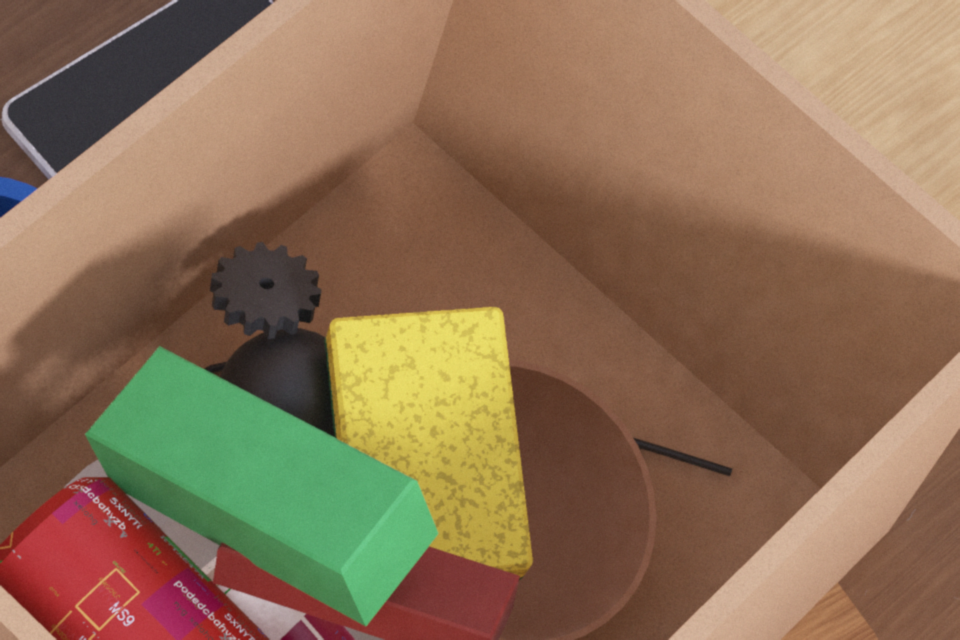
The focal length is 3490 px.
Measured from the camera, the point at column 660, row 210 is 1.53m away.
From the lens, the sponge at pixel column 438, row 421 is about 1.44m away.
From where the picture was taken, the point at column 305, row 277 is about 1.48m away.
By my estimate, the gear at pixel column 265, row 290 is 1.48m from the camera.
The depth of the block at pixel column 264, row 484 is 1.30m.
